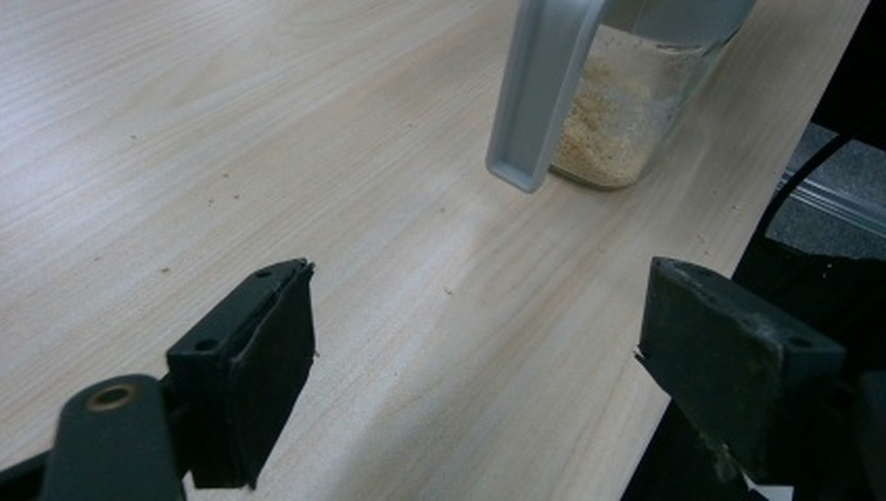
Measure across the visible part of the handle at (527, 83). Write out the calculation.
True size ~ 2.2 cm
Edge pixels: (503, 75), (571, 98)
Apparent size = sqrt((571 - 503)**2 + (98 - 75)**2) = 72 px
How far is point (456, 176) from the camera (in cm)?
19.8
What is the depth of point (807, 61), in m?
0.270
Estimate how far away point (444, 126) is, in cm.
21.7
